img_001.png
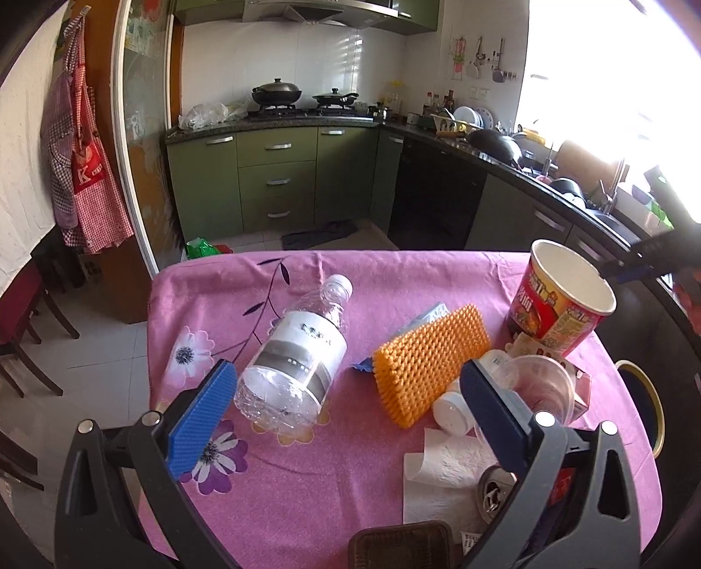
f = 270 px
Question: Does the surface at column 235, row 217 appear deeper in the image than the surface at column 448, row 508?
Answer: Yes

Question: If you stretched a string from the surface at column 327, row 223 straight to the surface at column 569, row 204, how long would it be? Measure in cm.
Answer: 145.2 centimeters

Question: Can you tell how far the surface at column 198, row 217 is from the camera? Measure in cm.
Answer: 138.9 centimeters

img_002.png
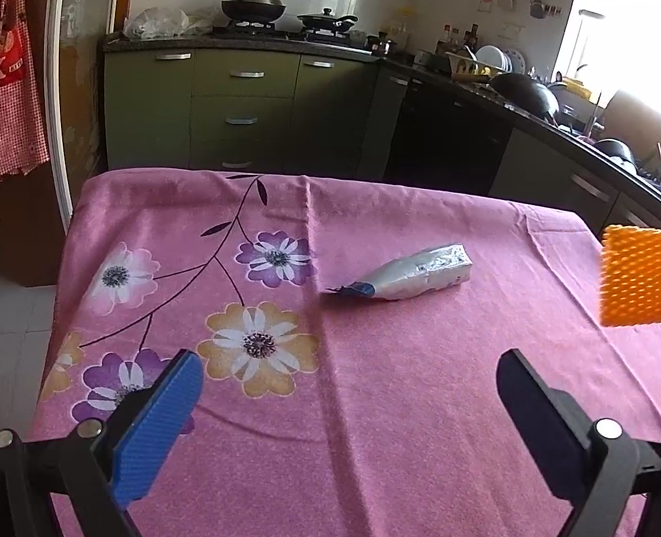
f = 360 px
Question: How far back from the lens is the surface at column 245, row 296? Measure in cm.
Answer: 23.9 centimeters

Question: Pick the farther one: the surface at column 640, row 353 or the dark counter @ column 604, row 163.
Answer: The dark counter @ column 604, row 163

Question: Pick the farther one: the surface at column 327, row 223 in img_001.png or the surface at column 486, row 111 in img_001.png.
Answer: The surface at column 327, row 223 in img_001.png

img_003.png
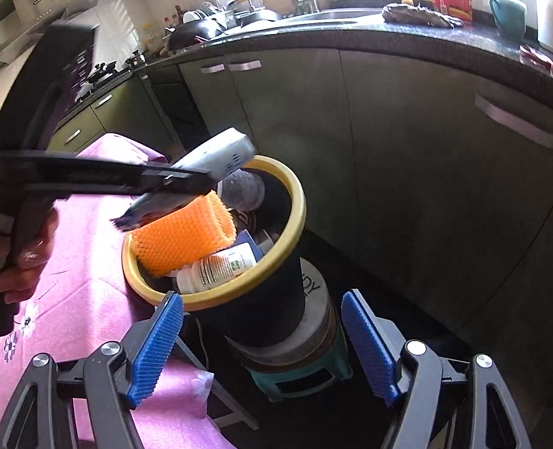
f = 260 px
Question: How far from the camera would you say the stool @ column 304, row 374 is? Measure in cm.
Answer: 52.5 centimeters

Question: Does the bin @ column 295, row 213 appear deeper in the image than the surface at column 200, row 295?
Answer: Yes

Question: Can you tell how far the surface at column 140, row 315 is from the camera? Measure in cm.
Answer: 26.1 centimeters

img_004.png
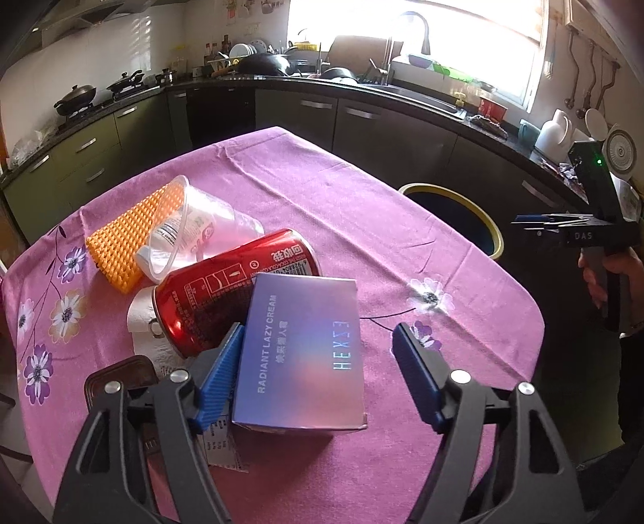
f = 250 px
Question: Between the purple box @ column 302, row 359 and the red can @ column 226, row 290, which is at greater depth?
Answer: The red can

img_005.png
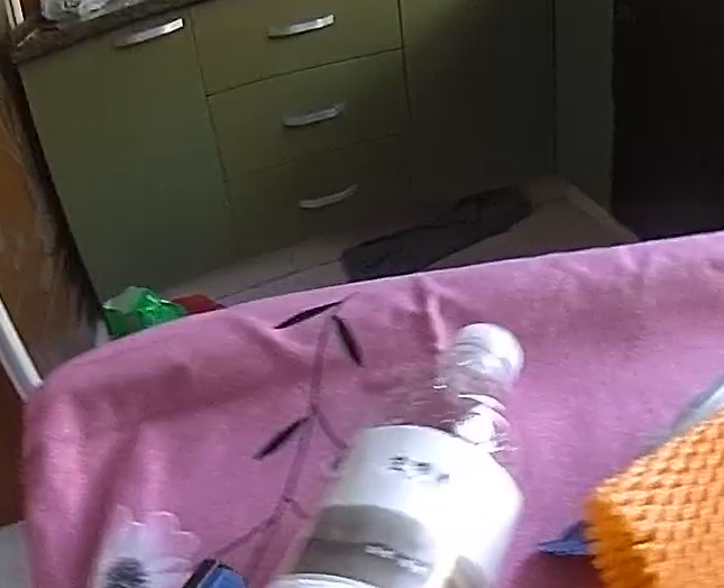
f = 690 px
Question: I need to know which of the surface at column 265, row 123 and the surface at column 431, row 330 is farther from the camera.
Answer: The surface at column 265, row 123

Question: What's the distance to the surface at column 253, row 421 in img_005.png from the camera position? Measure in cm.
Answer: 31.7 centimeters

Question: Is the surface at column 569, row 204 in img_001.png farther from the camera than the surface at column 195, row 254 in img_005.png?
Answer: No

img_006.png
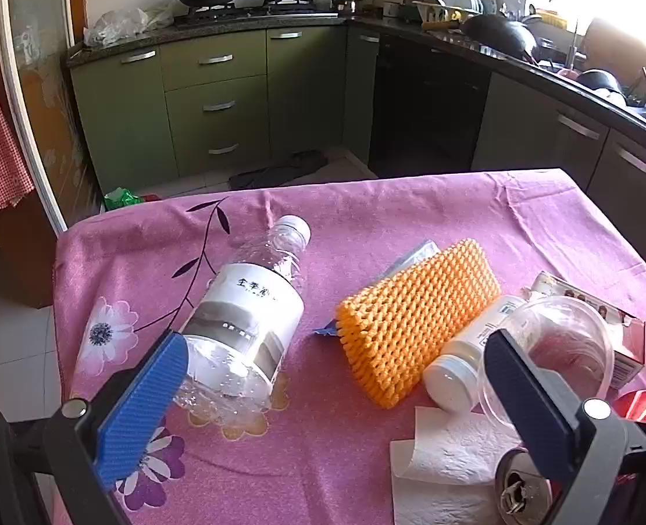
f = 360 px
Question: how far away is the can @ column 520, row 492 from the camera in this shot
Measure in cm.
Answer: 13.9 centimeters

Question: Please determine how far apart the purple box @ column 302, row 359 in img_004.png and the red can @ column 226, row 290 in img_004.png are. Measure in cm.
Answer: 6.4 centimeters

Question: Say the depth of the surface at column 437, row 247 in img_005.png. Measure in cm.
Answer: 171.7 centimeters

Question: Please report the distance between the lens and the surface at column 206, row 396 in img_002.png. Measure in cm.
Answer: 17.5 centimeters

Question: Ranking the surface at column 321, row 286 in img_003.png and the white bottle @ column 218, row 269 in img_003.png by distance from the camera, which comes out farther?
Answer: The surface at column 321, row 286 in img_003.png

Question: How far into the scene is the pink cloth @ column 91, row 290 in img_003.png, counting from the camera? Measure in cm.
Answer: 21.0 centimeters

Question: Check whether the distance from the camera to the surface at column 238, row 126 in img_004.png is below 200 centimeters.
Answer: Yes

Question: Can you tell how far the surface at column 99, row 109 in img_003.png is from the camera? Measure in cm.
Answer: 137.5 centimeters

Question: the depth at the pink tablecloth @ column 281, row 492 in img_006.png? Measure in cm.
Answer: 17.1 centimeters

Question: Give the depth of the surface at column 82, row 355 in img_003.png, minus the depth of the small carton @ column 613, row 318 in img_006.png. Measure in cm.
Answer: -5.0 centimeters

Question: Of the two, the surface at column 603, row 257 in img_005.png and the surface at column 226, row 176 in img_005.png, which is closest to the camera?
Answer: The surface at column 603, row 257 in img_005.png

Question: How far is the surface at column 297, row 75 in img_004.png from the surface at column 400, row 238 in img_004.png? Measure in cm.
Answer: 107.3 centimeters

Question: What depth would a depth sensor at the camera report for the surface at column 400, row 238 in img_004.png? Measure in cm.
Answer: 27.2 centimeters

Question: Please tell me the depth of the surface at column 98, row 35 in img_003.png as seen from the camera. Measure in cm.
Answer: 137.0 centimeters

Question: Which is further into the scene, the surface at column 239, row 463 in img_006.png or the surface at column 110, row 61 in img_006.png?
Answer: The surface at column 110, row 61 in img_006.png

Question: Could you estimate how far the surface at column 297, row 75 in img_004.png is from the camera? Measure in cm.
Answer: 90.0 centimeters

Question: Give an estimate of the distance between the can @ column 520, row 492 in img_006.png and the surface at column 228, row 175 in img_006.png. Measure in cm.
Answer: 171.7 centimeters

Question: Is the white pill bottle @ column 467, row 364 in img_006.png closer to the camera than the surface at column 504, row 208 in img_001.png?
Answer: Yes

